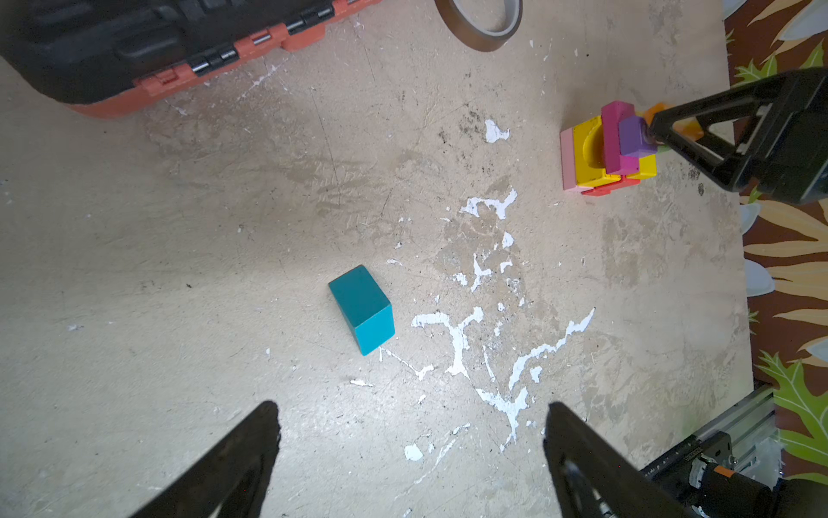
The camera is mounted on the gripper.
sensor-to-teal box-shaped block distance (inches): 7.8
the teal box-shaped block side relative to gripper (left/right): left
